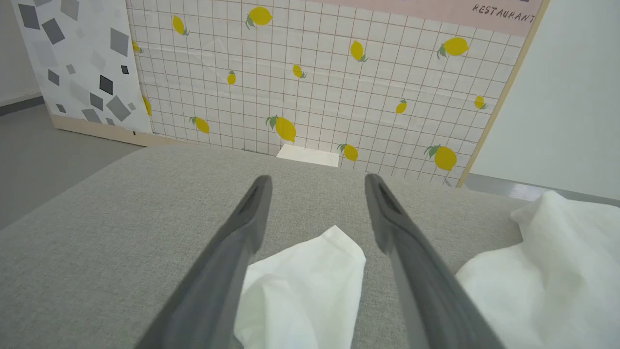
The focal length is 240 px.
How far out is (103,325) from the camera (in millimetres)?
161

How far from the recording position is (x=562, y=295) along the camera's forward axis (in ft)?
0.694

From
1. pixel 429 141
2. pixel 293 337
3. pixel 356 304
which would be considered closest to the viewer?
pixel 293 337

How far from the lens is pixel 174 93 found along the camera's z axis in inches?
35.79

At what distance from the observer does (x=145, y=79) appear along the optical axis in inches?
35.31

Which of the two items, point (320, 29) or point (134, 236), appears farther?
point (320, 29)

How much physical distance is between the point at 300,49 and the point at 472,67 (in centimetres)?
53.6

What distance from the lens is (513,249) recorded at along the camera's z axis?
0.858ft

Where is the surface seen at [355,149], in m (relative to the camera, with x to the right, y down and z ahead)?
(0.170, -0.098, 0.912)

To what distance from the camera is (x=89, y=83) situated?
3.088 feet

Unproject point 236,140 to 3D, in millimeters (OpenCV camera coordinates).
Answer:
(-305, -140, 980)

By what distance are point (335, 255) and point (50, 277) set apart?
24.0cm

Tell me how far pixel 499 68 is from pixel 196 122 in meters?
1.074

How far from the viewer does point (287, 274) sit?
209mm

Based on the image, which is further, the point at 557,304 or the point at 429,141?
the point at 429,141

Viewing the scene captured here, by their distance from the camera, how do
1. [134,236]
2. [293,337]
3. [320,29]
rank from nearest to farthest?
[293,337] → [134,236] → [320,29]

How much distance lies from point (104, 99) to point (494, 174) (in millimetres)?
1747

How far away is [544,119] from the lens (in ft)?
3.034

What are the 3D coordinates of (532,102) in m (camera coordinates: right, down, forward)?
(0.872, -0.280, 0.900)

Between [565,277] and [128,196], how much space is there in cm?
47.0

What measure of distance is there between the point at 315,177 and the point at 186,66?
77.3 cm

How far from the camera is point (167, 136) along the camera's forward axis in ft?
3.349
